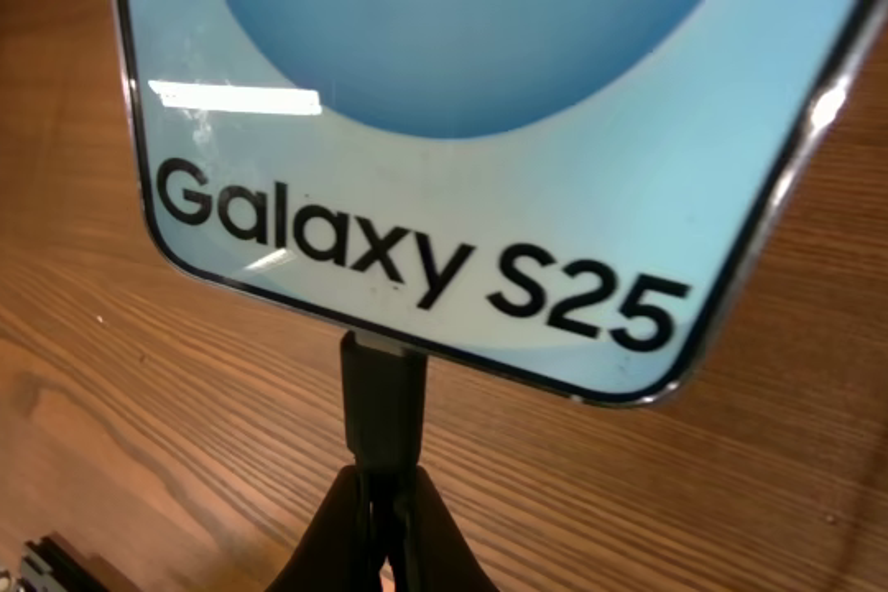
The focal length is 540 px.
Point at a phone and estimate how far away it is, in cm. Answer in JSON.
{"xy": [482, 175], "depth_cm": 5.4}
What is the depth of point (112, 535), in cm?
42.7
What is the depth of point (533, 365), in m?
0.061
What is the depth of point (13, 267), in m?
0.541
